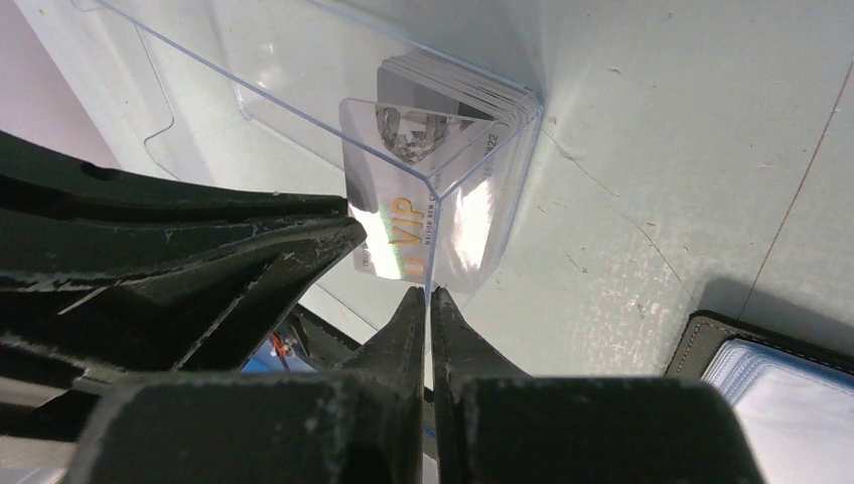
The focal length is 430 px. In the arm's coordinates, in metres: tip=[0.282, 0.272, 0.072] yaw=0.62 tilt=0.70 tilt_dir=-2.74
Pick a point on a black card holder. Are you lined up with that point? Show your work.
Black card holder: pixel (713, 328)
Spot straight below the gripper: (497, 229)
Gap right in the picture ≈ 0.081 m
Gap up in the picture ≈ -0.005 m
Picture right, in the arm's axes = (cos(yaw), sin(yaw)) = (cos(0.62), sin(0.62)) = (0.814, 0.581)
Picture up, in the arm's axes = (-sin(yaw), cos(yaw)) = (-0.581, 0.814)
Move = gap right × picture right + gap up × picture up = 0.081 × (0.814, 0.581) + (-0.005) × (-0.581, 0.814) = (0.069, 0.043) m
Target = tip + move = (0.282, 0.272) + (0.069, 0.043) = (0.351, 0.315) m
Distance to move = √(0.069² + 0.043²) = 0.081 m
Lined up (within 0.02 m)? 0.081 ≥ 0.02, so no
